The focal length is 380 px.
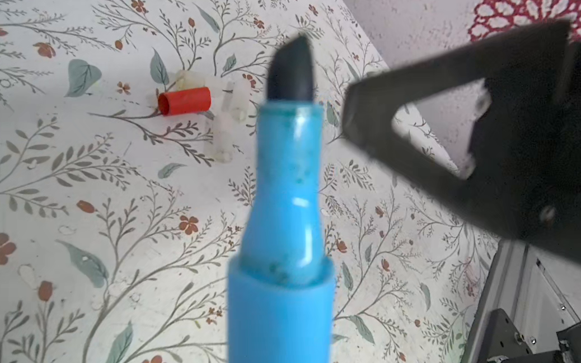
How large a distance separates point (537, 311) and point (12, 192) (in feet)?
1.984

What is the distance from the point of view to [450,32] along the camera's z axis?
579 millimetres

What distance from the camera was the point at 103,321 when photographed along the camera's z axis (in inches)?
7.36

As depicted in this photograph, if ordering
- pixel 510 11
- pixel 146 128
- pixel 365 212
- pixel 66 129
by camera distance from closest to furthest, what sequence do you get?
1. pixel 66 129
2. pixel 146 128
3. pixel 365 212
4. pixel 510 11

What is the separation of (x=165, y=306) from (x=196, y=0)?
27.6cm

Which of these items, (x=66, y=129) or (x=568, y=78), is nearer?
(x=568, y=78)

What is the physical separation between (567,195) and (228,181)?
0.211m

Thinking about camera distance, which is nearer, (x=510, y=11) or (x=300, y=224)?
(x=300, y=224)

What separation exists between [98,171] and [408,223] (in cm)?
31.5

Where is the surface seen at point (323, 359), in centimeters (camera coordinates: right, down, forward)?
(0.4, 2.3, 4.9)

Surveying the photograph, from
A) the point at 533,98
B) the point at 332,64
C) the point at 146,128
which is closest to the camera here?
the point at 533,98

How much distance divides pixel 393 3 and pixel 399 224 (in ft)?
1.174

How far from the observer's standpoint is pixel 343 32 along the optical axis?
540 mm

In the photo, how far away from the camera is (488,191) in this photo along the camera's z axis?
0.132 metres

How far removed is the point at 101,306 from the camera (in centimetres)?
19.0

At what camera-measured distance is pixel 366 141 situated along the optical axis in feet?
0.357

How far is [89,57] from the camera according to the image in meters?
0.262

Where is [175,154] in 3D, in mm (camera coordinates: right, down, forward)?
(-83, -16, 267)

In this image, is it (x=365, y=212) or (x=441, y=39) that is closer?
(x=365, y=212)

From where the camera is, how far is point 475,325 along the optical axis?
41.2 cm

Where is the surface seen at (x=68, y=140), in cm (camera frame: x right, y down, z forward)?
(-13.3, -2.2, 22.3)

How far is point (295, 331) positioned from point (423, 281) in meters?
0.373

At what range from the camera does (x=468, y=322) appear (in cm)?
40.1
